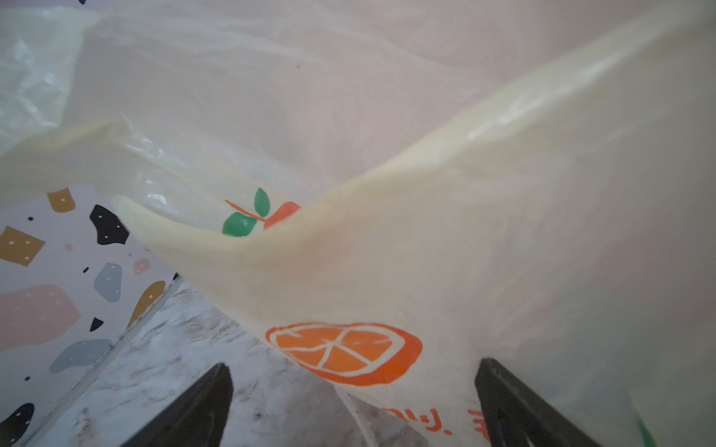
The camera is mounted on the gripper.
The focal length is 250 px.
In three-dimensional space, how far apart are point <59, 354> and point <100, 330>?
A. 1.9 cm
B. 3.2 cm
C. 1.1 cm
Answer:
B.
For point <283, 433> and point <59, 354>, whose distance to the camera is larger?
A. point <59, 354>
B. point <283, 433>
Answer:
A.
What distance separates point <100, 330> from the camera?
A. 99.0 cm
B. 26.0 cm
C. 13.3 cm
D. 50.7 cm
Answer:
B.
